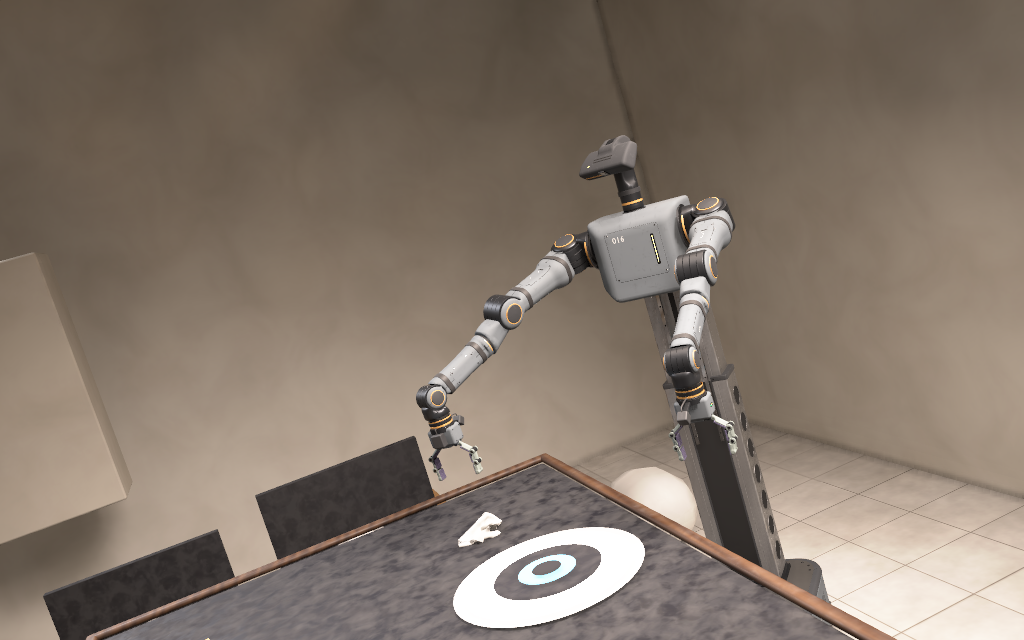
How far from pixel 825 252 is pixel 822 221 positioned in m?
0.143

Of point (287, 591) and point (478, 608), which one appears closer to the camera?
point (478, 608)

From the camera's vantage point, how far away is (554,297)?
520.3cm

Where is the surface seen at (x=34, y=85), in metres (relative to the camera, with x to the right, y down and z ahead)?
(-2.249, -1.105, 4.312)

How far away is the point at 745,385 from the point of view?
16.548ft

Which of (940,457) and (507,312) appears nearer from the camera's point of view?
(507,312)

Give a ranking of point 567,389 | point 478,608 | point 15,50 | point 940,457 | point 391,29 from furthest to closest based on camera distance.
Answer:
point 567,389 → point 391,29 → point 15,50 → point 940,457 → point 478,608

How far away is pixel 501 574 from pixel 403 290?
2.904 metres

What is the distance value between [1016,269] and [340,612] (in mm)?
2470

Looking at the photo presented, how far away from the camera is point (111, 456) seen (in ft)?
12.713

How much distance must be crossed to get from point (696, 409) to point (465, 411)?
10.305 ft

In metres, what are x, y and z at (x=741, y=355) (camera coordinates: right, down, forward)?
(1.249, 0.193, 4.980)

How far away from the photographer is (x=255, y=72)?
4.625 m

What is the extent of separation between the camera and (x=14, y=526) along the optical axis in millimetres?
3765

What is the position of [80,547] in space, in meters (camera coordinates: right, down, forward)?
(-2.110, 1.113, 4.476)

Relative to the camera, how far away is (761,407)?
16.278ft

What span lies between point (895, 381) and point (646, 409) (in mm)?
1777

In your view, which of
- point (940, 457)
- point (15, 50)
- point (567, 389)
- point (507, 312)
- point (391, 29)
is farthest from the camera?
point (567, 389)

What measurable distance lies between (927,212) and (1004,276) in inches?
14.83

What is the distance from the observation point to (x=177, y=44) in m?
4.502

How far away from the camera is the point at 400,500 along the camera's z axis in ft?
11.432

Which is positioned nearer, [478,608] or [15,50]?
[478,608]

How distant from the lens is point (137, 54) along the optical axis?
4.447m
